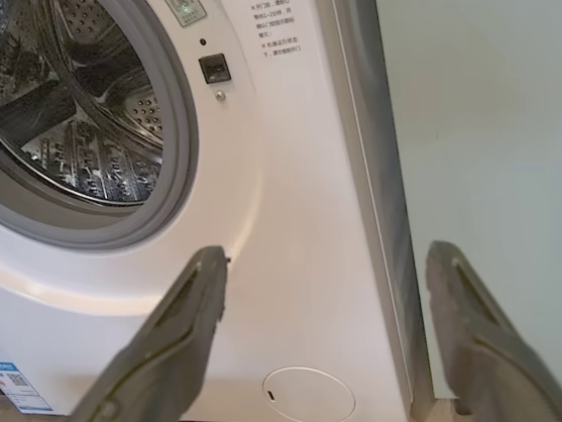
range to the spot at pixel (148,20): 39.2 cm
range to the spot at pixel (249,3): 34.6 cm
range to the spot at pixel (155,193): 49.7 cm
